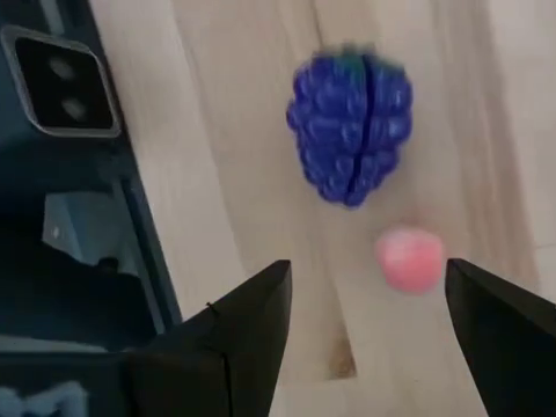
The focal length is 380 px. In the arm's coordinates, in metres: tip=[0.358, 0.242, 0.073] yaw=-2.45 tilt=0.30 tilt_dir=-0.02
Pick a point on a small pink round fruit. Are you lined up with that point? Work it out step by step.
Small pink round fruit: pixel (408, 247)
Where the gripper would land: (388, 225)
Error right in the picture ≈ 0.009 m
Error up in the picture ≈ -0.009 m
Picture right, in the arm's axes = (cos(yaw), sin(yaw)) = (cos(-2.45), sin(-2.45)) = (-0.770, -0.638)
Picture up, in the arm's axes = (-sin(yaw), cos(yaw)) = (0.638, -0.770)
Move = error right × picture right + error up × picture up = 0.009 × (-0.770, -0.638) + (-0.009) × (0.638, -0.770) = (-0.013, 0.001) m
Target = tip + move = (0.358, 0.242) + (-0.013, 0.001) = (0.345, 0.243) m
Length of the move = √((-0.013)² + 0.001²) = 0.013 m
Lined up (within 0.02 m)? 0.013 < 0.02, so yes
